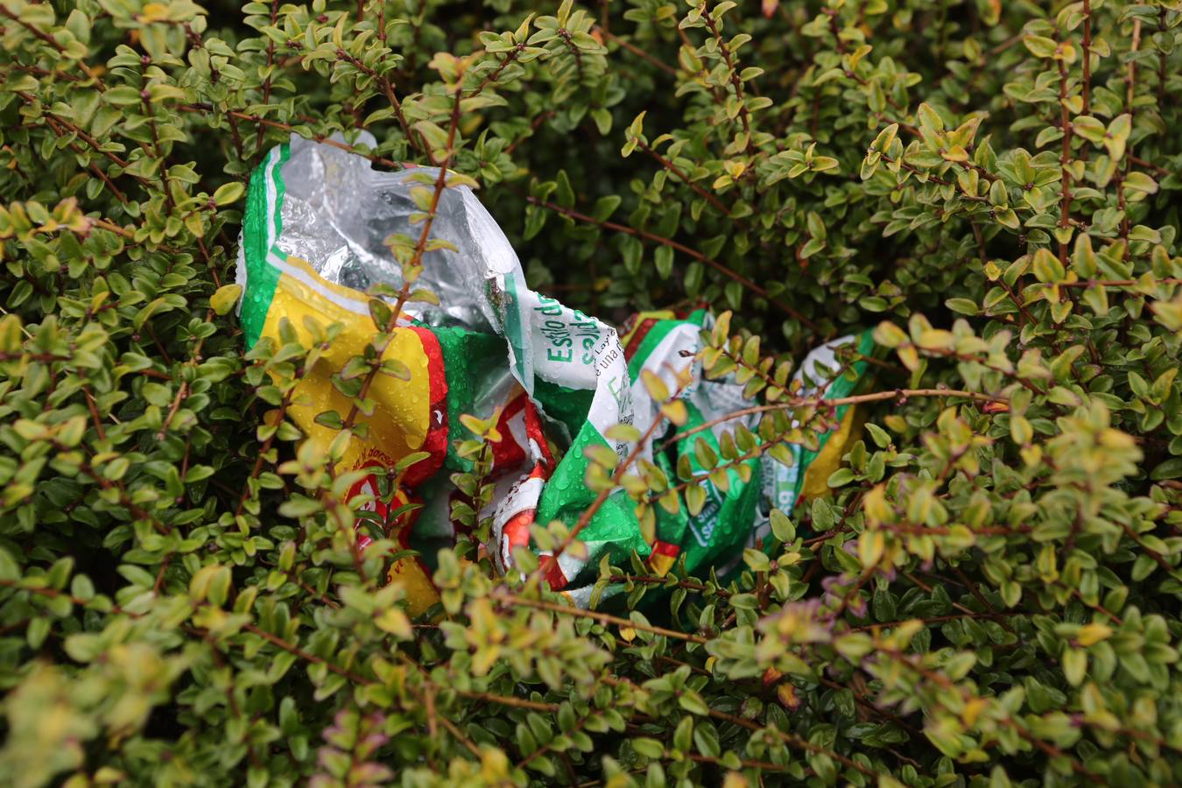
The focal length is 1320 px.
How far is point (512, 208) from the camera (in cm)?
44.1
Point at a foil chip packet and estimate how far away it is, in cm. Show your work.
Location: (502, 370)
Edge pixels: (246, 233), (766, 531)
Span in the image = √((766 − 246)² + (531 − 233)²) = 599 px
Actual span ≈ 17.0 cm
Depth = focal length × actual span / span in the image = 1320 × 17.0 / 599 = 37.5 cm
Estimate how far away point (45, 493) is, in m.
0.325
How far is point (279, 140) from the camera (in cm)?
37.8
